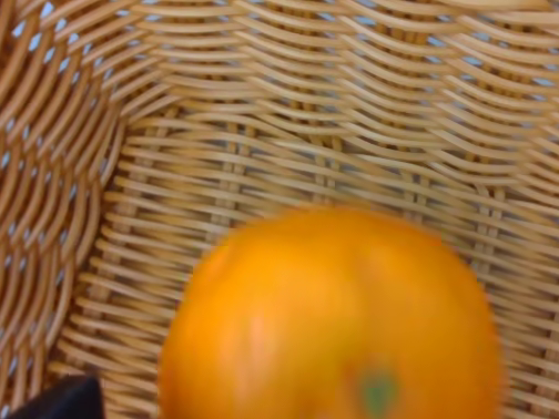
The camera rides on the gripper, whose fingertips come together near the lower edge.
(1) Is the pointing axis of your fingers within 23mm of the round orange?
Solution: Yes
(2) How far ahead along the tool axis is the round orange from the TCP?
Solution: 26mm
